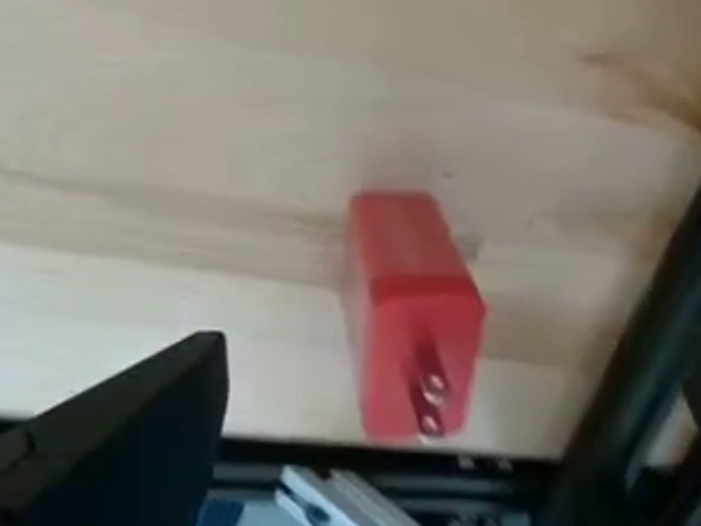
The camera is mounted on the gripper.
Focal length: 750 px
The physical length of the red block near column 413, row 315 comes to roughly 2.8 in.
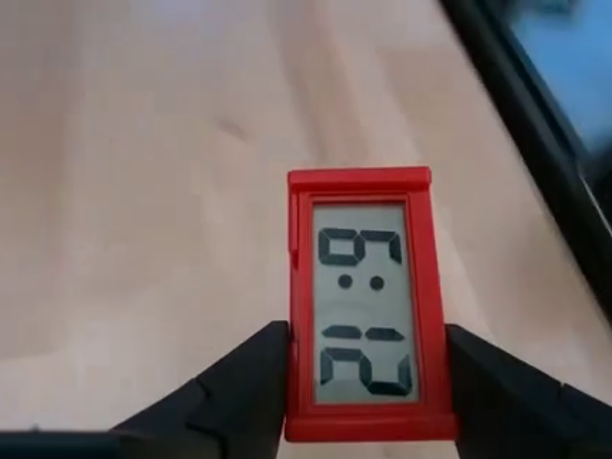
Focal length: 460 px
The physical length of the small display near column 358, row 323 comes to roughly 2.5 in.
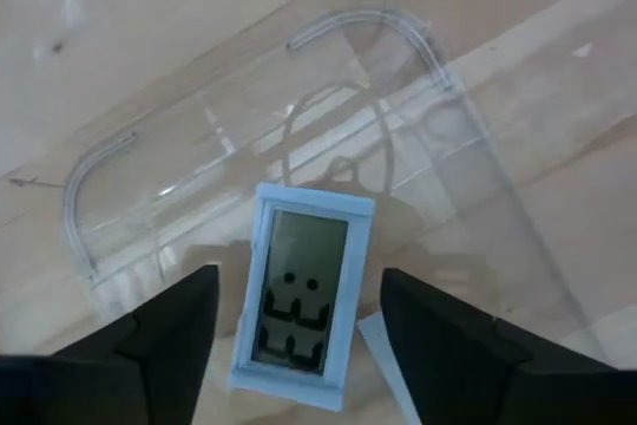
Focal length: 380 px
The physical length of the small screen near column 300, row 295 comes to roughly 2.6 in.
